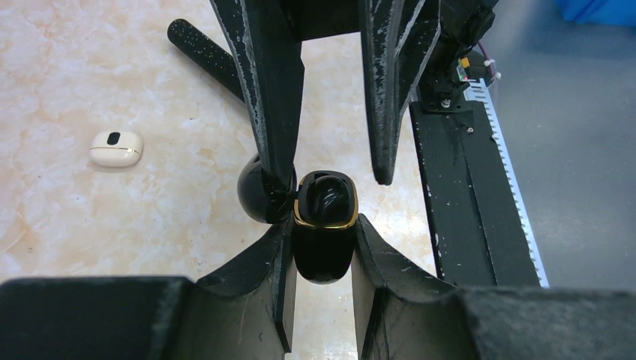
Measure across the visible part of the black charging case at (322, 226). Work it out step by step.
Real size ≈ 1.9 cm
Opposite edges: (295, 225), (353, 229)
Size in the image = √((353 − 295)² + (229 − 225)²) = 58 px
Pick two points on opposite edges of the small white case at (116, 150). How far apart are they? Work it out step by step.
Real size ≈ 4.2 cm
Opposite edges: (116, 167), (117, 132)
Size in the image = √((117 − 116)² + (167 − 132)²) = 35 px
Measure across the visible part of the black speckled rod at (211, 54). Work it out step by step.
Real size ≈ 3.7 cm
Opposite edges: (202, 67), (219, 46)
Size in the image = √((219 − 202)² + (67 − 46)²) = 27 px
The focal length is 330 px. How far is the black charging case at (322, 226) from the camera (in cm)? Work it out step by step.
Distance = focal length × real size / size in the image = 330 × 1.9 / 58 = 10.8 cm
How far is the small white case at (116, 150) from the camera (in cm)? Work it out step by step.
Distance = focal length × real size / size in the image = 330 × 4.2 / 35 = 39.6 cm
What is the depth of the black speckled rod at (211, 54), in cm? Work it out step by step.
Distance = focal length × real size / size in the image = 330 × 3.7 / 27 = 45.2 cm
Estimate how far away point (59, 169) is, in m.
0.38
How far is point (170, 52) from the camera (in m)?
0.47
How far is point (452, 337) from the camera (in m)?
0.04
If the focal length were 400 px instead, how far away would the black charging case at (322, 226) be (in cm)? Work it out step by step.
Distance = focal length × real size / size in the image = 400 × 1.9 / 58 = 13.1 cm
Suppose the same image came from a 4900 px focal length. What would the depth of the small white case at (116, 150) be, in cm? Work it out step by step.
Distance = focal length × real size / size in the image = 4900 × 4.2 / 35 = 588.0 cm
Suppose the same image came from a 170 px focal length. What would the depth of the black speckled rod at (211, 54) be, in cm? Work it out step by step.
Distance = focal length × real size / size in the image = 170 × 3.7 / 27 = 23.3 cm
